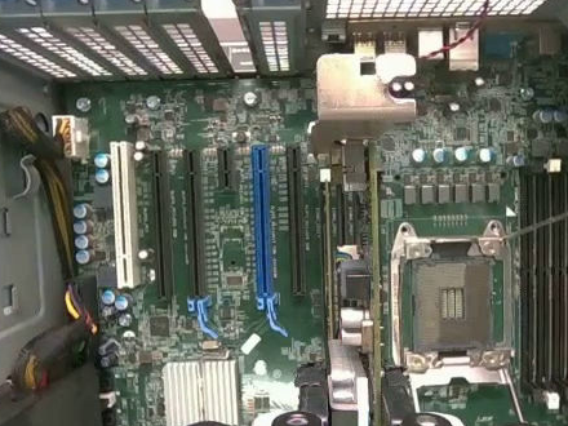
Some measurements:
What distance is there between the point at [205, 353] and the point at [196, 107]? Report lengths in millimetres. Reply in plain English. The distance from the point at [205, 353] to the point at [196, 107] is 150 millimetres.
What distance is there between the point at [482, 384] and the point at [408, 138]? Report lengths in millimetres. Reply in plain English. The distance from the point at [482, 384] to the point at [408, 138] is 159 millimetres.
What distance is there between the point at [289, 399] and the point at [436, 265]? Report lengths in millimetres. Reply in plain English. The distance from the point at [289, 399] to the point at [436, 265] is 124 millimetres.
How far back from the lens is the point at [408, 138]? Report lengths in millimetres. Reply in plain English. The camera is separated from the point at [408, 138] by 309 millimetres.
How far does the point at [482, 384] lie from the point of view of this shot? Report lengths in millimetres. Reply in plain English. The photo places the point at [482, 384] at a depth of 304 millimetres.
